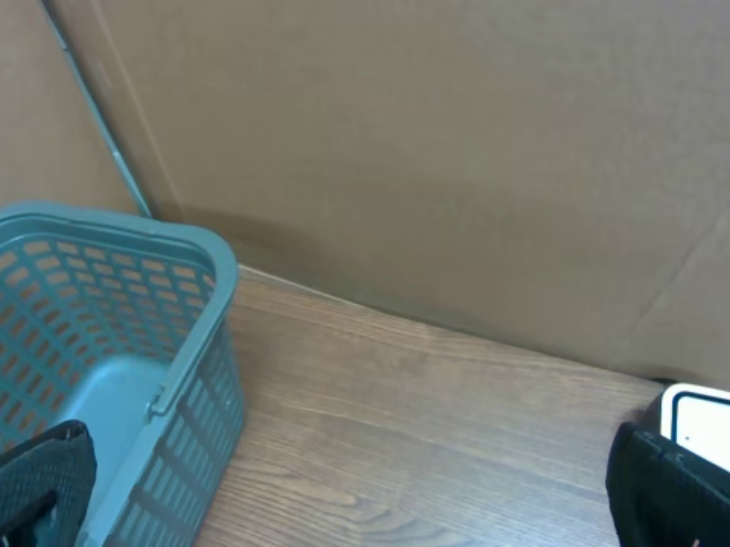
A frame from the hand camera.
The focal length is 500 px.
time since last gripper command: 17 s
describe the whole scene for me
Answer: A teal plastic basket with slotted sides sits at the left on a wood-grain surface, with tan cardboard-like panels behind it. A white object with a dark outline is partly visible at the right edge. Dark gripper fingers show in the lower left and lower right corners.
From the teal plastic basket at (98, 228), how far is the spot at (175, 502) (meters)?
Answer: 0.265 metres
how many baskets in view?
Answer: There is one basket in view.
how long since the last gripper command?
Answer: 17 s
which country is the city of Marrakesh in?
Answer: Morocco
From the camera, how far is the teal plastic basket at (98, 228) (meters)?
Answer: 0.469 metres
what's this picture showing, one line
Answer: A wrist camera view of a wood-grain surface with an empty-looking teal basket on the left, a partly cut-off white object on the right and tan panels behind.
